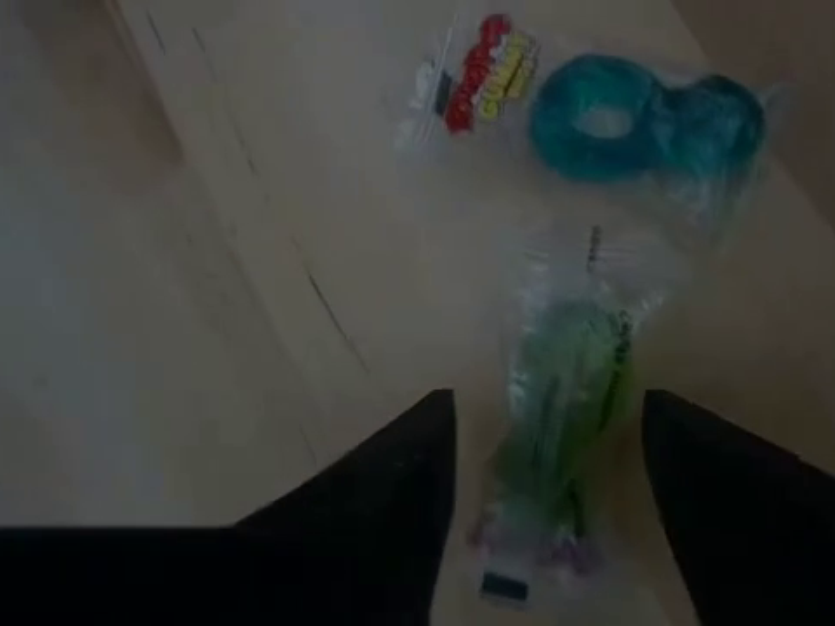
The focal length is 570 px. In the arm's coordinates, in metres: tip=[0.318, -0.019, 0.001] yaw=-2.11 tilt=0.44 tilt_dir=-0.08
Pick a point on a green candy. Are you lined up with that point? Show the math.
Green candy: at (564, 409)
Spot straight below the gripper: (561, 406)
Gap right in the picture ≈ 0.001 m
Gap up in the picture ≈ -0.001 m
Picture right, in the arm's axes = (cos(yaw), sin(yaw)) = (cos(-2.11), sin(-2.11)) = (-0.513, -0.858)
Picture up, in the arm's axes = (-sin(yaw), cos(yaw)) = (0.858, -0.513)
Move = gap right × picture right + gap up × picture up = 0.001 × (-0.513, -0.858) + (-0.001) × (0.858, -0.513) = (-0.001, 0.000) m
Target = tip + move = (0.318, -0.019) + (-0.001, 0.000) = (0.317, -0.019) m
Length of the move = √((-0.001)² + 0.000²) = 0.001 m
Lined up (within 0.02 m)? 0.001 < 0.02, so yes
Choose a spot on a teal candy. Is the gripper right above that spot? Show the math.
Teal candy: at (637, 122)
Spot straight below the gripper: (561, 406)
Gap right in the picture ≈ 0.016 m
Gap up in the picture ≈ 0.057 m
Picture right, in the arm's axes = (cos(yaw), sin(yaw)) = (cos(-2.11), sin(-2.11)) = (-0.513, -0.858)
Picture up, in the arm's axes = (-sin(yaw), cos(yaw)) = (0.858, -0.513)
Move = gap right × picture right + gap up × picture up = 0.016 × (-0.513, -0.858) + 0.057 × (0.858, -0.513) = (0.041, -0.043) m
Target = tip + move = (0.318, -0.019) + (0.041, -0.043) = (0.359, -0.062) m
Length of the move = √(0.041² + (-0.043)²) = 0.059 m
Lined up (within 0.02 m)? 0.059 ≥ 0.02, so no
